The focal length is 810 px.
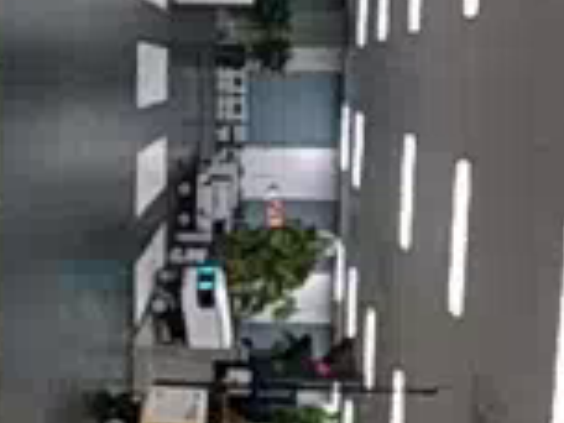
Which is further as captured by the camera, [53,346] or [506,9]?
[506,9]

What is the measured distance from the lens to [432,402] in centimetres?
748.5

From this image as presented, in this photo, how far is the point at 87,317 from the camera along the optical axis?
5.10m

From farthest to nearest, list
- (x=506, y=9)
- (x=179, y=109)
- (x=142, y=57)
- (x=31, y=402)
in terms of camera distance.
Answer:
(x=179, y=109)
(x=142, y=57)
(x=506, y=9)
(x=31, y=402)

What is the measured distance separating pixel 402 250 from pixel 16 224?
5.98 meters

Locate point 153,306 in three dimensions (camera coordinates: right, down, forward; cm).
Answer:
(-121.6, 88.8, 765.5)

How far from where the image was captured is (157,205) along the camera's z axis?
8.07 metres

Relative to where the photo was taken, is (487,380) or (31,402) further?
(487,380)

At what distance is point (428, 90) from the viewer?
26.493 feet

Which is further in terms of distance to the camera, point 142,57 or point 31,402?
point 142,57

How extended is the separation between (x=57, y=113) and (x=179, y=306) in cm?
389.2

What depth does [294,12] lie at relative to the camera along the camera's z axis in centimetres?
1310.3

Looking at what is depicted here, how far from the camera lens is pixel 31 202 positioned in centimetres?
383.2

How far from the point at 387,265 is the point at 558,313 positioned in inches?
216.10

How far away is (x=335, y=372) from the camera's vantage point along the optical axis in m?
6.99

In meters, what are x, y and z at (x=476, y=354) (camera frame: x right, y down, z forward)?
(1.457, 1.065, 6.157)

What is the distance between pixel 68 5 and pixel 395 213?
19.846ft

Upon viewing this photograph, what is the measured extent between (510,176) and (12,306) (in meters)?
3.33

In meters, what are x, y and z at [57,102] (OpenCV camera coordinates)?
(-1.192, -0.583, 4.202)

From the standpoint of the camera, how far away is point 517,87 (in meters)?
5.24

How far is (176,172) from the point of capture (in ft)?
30.90

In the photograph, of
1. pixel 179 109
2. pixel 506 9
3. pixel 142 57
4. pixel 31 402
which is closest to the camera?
pixel 31 402

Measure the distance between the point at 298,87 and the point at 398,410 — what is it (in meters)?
6.13
